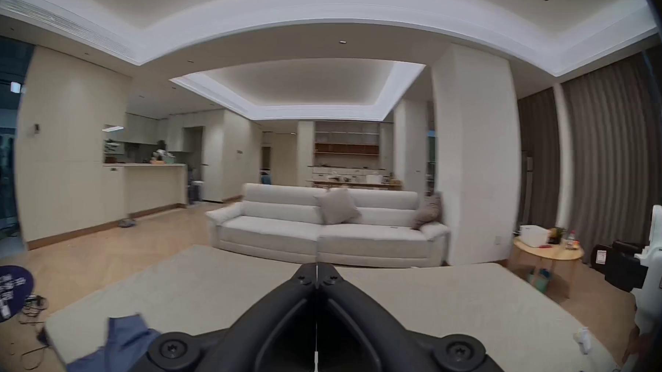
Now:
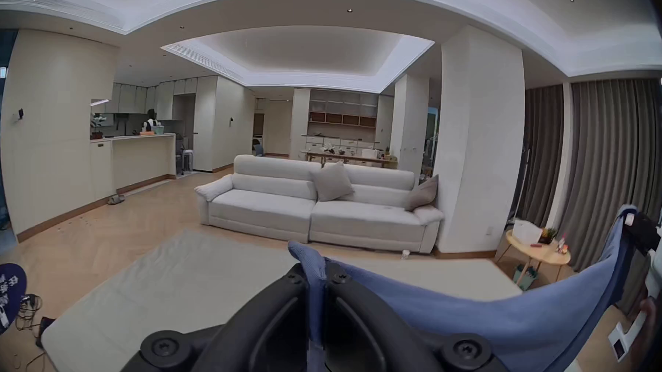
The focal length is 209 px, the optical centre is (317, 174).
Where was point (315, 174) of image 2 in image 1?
[320, 198]
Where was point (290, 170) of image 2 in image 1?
[296, 196]
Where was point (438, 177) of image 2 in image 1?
[441, 194]
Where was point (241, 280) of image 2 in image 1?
[248, 286]
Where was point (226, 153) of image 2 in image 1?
[235, 185]
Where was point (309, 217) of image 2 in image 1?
[316, 239]
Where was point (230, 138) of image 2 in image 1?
[238, 170]
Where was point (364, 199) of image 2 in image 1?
[370, 221]
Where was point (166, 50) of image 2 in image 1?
[175, 83]
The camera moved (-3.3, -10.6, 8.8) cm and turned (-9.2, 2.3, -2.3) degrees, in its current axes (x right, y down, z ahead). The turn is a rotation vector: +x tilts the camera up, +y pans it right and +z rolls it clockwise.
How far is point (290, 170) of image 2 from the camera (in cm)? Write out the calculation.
Same point in image 1: (296, 196)
Lens distortion: small
Without the rotation = (296, 196) rotated by (9.2, -2.3, 2.3) degrees = (287, 161)
Shift in y = 161 - 170 = -9 px, too small to triangulate
Depth by eye ~ 255.2 cm
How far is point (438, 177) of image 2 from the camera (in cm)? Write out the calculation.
Same point in image 1: (441, 194)
Lens distortion: too large to triangulate
Depth by eye ~ 204.3 cm
